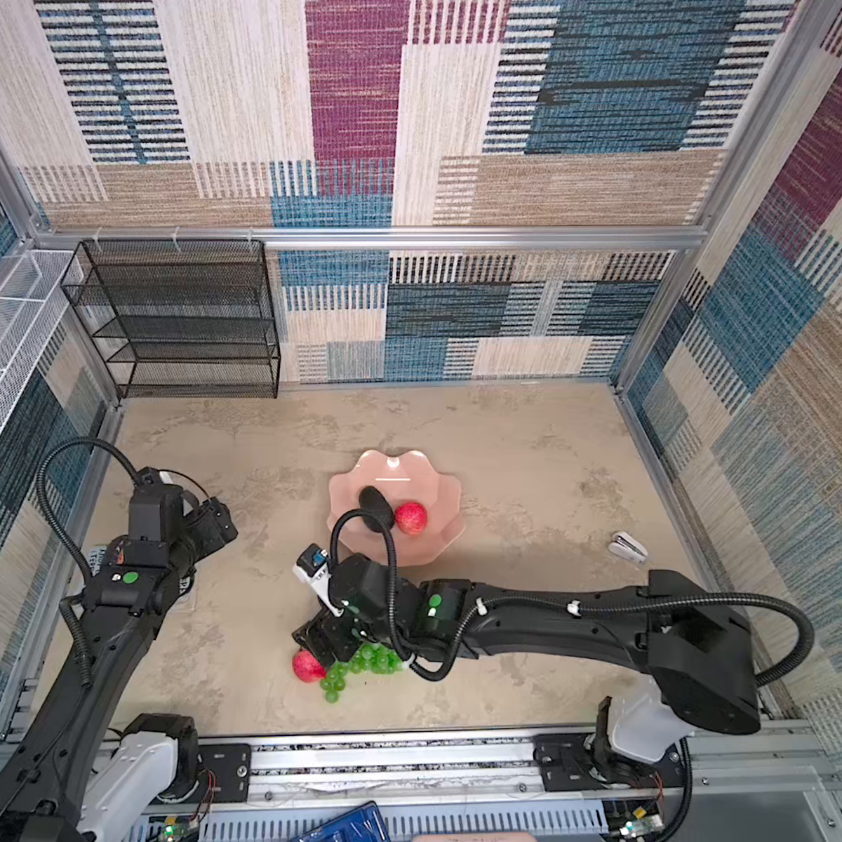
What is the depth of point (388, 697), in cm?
81.4
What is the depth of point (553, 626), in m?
0.501
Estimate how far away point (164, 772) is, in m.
0.620
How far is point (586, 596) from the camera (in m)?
0.503
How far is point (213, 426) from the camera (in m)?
1.164
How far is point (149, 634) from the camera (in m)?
0.548
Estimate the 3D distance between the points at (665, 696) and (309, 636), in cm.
39.9
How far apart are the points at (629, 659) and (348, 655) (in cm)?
35.0
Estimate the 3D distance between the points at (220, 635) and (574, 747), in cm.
55.9
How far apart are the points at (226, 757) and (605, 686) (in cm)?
58.0
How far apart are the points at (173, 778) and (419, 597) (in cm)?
36.6
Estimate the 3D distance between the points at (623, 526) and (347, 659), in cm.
61.6
